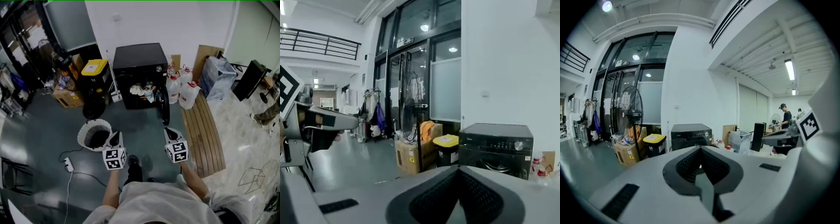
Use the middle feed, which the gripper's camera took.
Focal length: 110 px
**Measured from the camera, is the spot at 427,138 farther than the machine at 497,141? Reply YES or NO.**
YES

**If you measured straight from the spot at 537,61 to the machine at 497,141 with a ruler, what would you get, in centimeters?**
About 123 centimeters apart.

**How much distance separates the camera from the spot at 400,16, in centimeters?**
About 362 centimeters from the camera.

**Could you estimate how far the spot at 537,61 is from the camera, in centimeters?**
85 centimeters from the camera.

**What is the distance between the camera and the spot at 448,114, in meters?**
Maybe 2.27 meters.

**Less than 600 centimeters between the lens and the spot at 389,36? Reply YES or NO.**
YES

